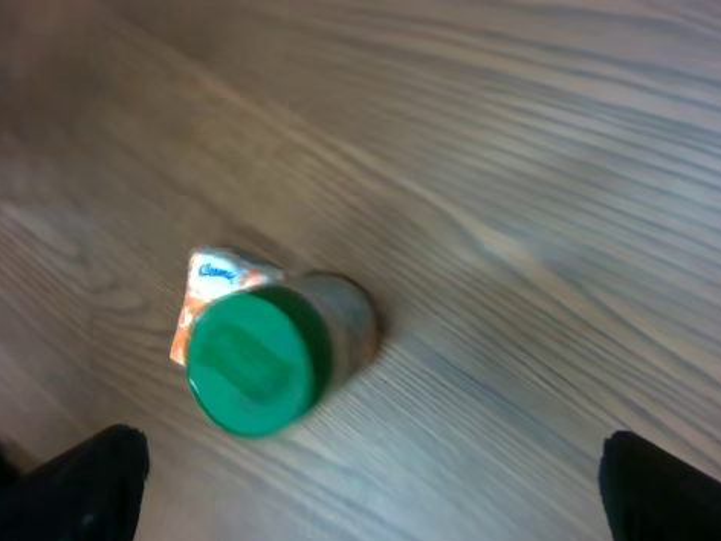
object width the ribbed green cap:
2.7 inches
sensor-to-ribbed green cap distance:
8.2 inches
